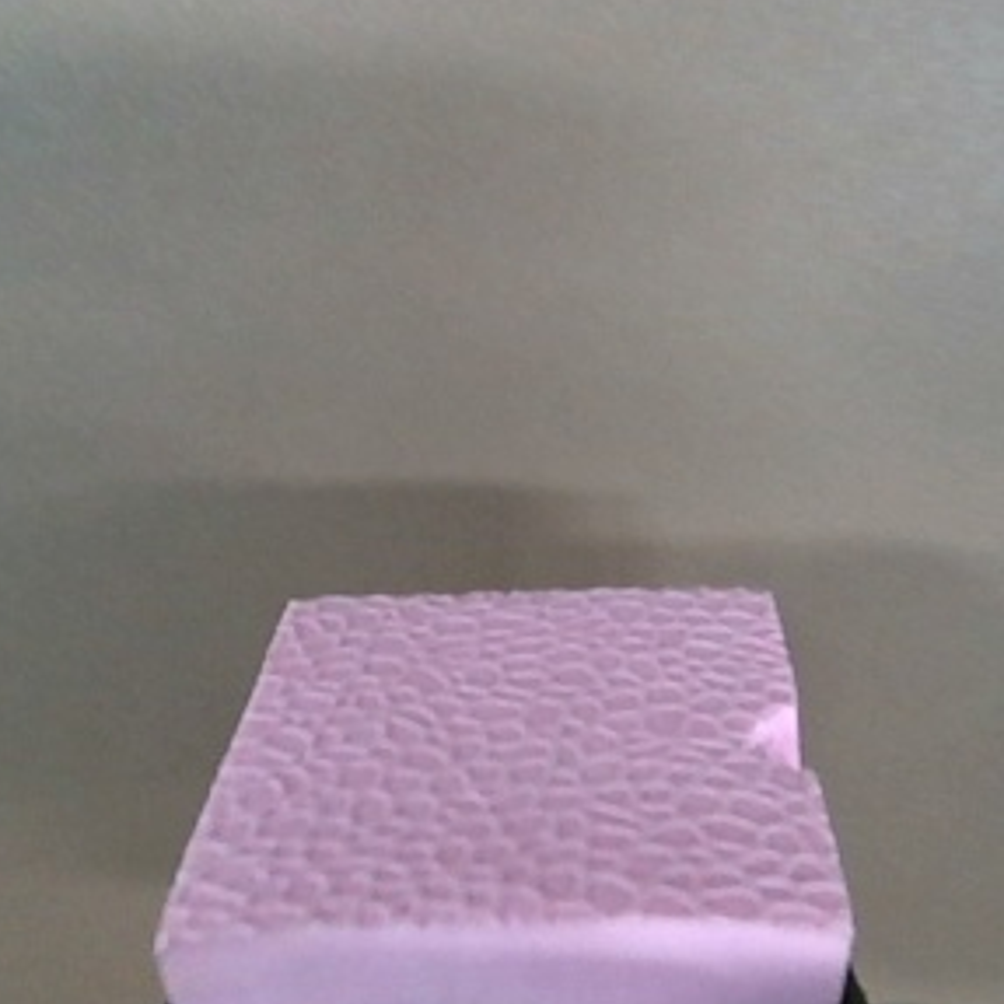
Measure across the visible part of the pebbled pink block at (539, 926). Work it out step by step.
Physical size ≈ 5.9 cm
Edge pixels: (158, 932), (851, 922)
Apparent size = sqrt((851 - 158)^2 + (932 - 922)^2) = 693 px
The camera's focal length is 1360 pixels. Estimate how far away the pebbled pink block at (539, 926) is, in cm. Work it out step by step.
Distance = focal length * physical size / apparent size = 1360 * 5.9 / 693 = 11.6 cm
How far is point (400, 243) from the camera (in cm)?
21.3
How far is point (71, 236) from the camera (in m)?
0.215
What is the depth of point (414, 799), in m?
0.127
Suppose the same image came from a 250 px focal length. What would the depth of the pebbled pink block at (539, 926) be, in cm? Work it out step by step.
Distance = focal length * physical size / apparent size = 250 * 5.9 / 693 = 2.1 cm
